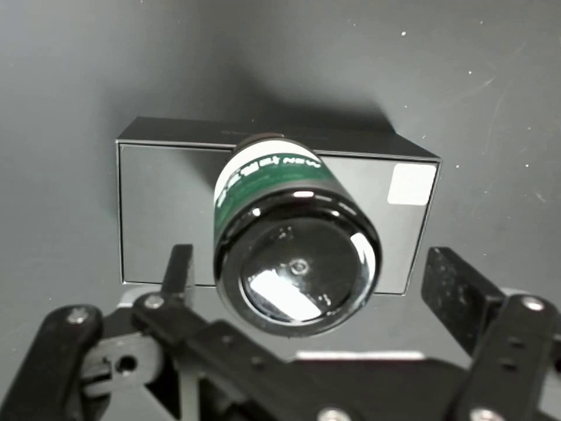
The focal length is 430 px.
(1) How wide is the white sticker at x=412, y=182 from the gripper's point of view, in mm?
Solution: Approximately 26 mm.
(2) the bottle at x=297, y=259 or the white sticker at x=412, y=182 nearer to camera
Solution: The bottle is nearer the lens.
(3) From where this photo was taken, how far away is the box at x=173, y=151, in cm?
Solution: The box at x=173, y=151 sits about 25.5 cm away.
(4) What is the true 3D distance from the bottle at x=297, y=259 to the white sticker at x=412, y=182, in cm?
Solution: Somewhere around 15.1 cm.
